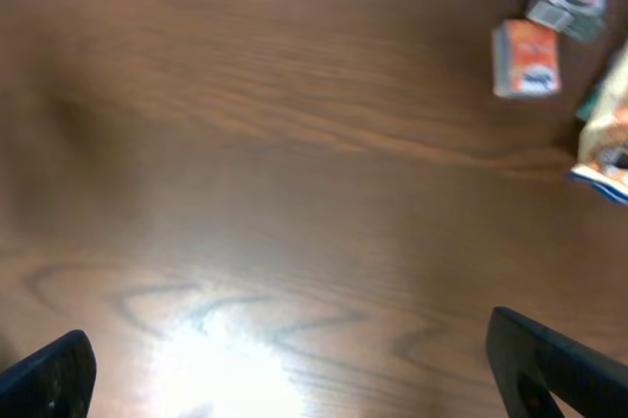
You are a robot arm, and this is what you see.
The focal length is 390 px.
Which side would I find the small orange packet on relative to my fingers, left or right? right
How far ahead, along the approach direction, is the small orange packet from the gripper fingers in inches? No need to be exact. 14
